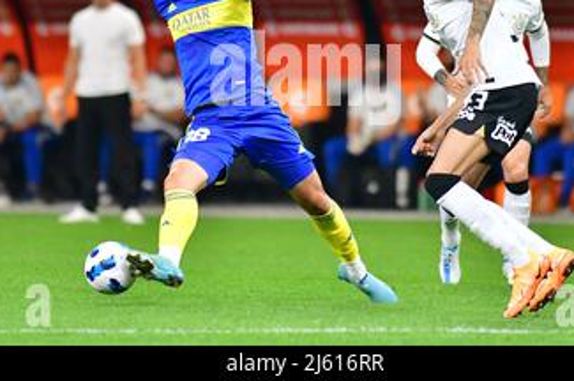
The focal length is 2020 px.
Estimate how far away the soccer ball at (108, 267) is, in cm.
1021.9
